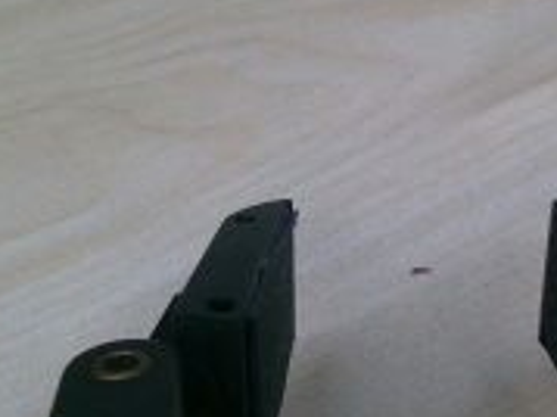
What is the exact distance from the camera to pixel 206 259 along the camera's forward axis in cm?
8.9

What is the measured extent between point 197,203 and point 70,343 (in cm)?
3.6

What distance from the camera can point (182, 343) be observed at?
0.247 feet

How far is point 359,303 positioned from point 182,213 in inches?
1.60

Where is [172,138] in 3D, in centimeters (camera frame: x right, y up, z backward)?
(-2.2, 1.5, -14.9)

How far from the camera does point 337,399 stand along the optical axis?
0.118 m

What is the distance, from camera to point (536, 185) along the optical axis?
0.135 m

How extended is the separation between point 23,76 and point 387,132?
8.2 centimetres

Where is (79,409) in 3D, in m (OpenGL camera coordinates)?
(-0.018, -0.019, -0.065)

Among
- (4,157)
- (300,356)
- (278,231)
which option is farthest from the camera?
(4,157)

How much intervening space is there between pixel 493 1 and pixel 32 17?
0.356 ft

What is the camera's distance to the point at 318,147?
145mm

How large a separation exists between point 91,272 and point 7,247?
0.059 feet

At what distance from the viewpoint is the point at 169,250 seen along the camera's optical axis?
136 millimetres

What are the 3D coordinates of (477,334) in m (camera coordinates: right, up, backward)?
(0.037, -0.023, -0.121)

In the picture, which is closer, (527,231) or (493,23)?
(527,231)

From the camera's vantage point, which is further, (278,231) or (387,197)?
(387,197)

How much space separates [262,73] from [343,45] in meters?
0.020

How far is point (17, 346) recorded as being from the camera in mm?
130

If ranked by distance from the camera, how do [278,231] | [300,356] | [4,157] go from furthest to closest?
1. [4,157]
2. [300,356]
3. [278,231]

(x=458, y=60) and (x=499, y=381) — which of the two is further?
(x=458, y=60)

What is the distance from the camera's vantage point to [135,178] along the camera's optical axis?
0.145 meters

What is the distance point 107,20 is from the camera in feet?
0.552
